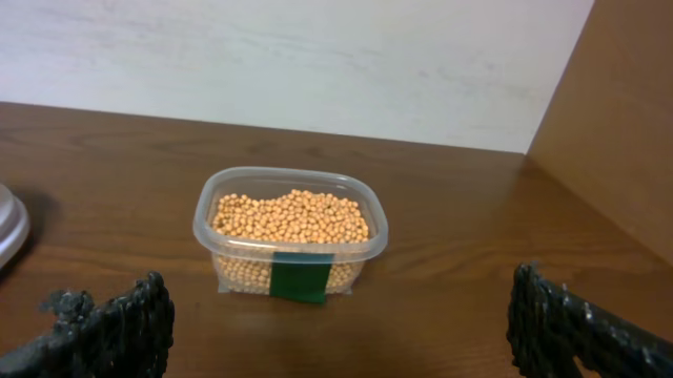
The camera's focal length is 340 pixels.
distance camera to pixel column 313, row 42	55 cm
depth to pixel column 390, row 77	60 cm
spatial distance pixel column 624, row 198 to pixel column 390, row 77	42 cm
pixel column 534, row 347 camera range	8 cm
